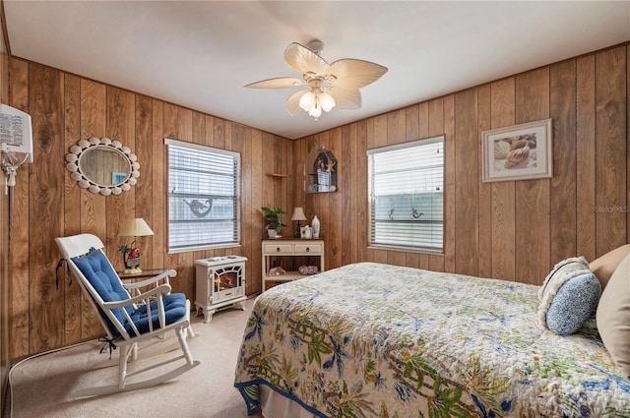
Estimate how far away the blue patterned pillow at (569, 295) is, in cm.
116.3
